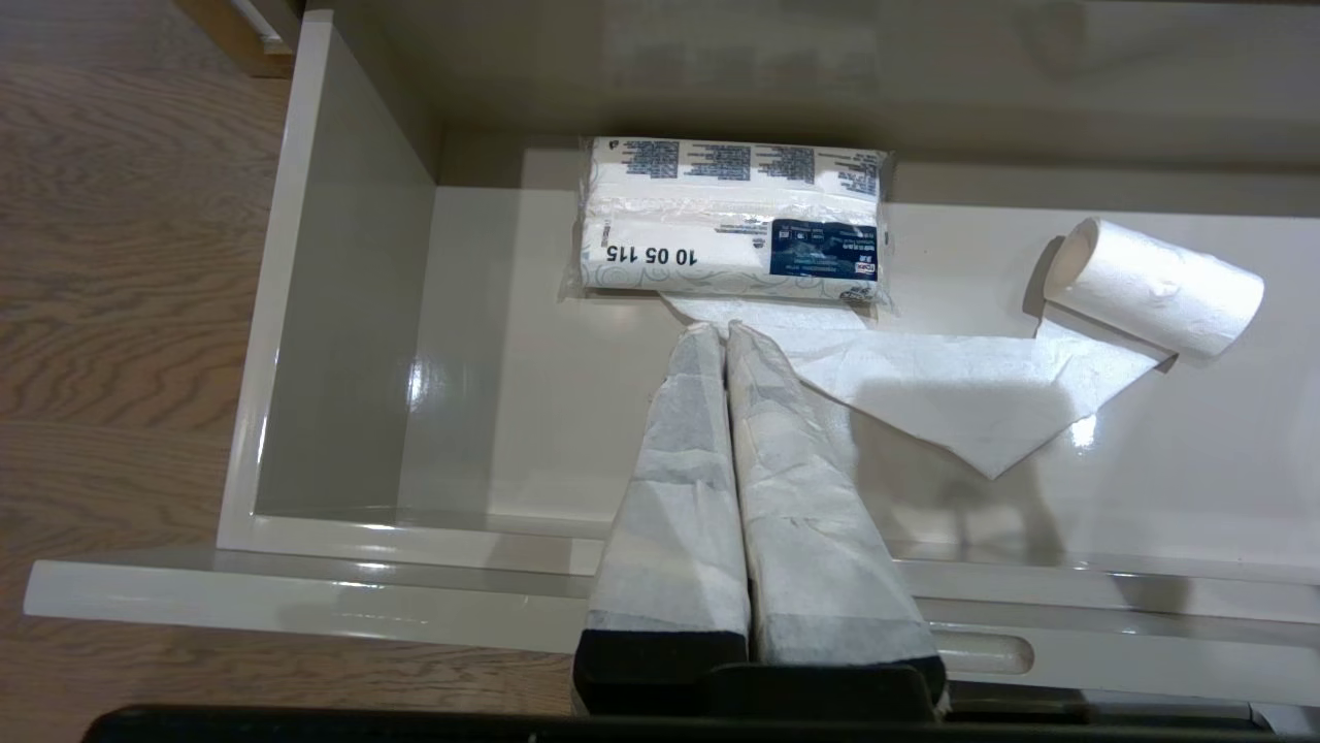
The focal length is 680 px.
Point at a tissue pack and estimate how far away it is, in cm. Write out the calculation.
Location: (733, 221)
Edges: (579, 215), (884, 225)
Span in pixels = √((884 - 579)² + (225 - 215)²) = 305 px
Physical span ≈ 19.4 cm
Depth = focal length · physical span / span in pixels = 680 · 19.4 / 305 = 43.3 cm
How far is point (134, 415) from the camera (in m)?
0.86
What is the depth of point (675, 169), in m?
0.43
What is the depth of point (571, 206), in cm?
47.0
